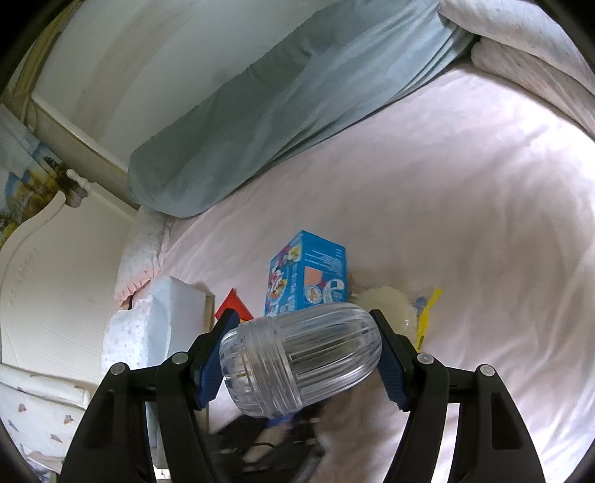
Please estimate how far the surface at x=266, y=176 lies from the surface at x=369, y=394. About 49.3cm
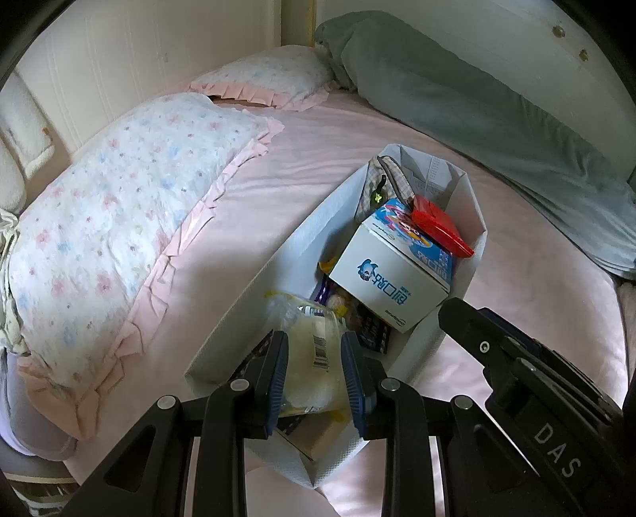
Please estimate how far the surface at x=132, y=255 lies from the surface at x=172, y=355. About 12.8cm
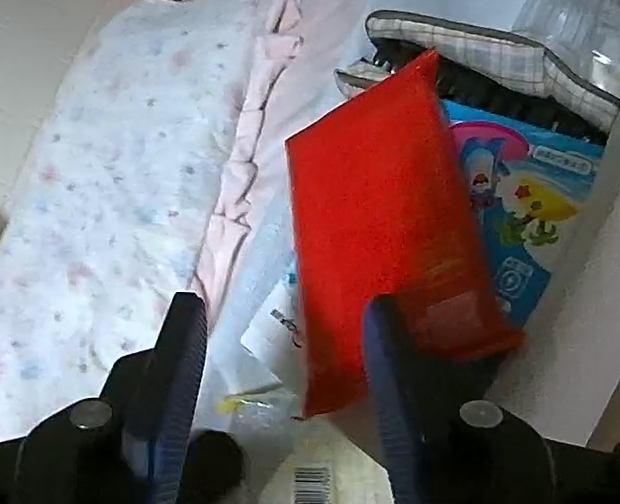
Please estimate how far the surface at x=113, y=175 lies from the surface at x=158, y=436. About 43.5cm
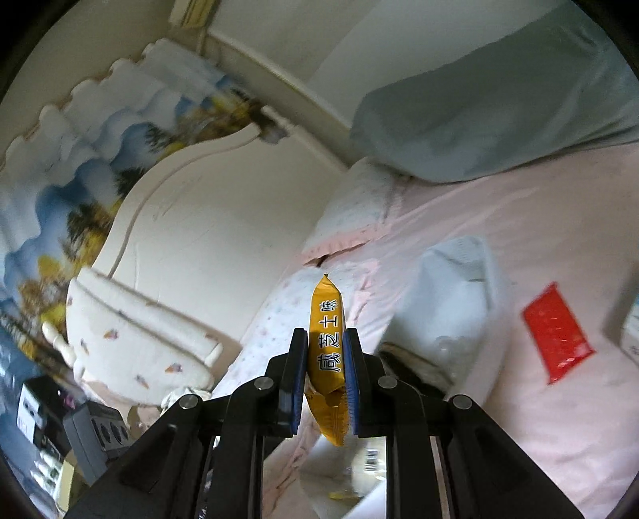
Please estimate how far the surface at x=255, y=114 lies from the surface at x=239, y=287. About 88.4cm
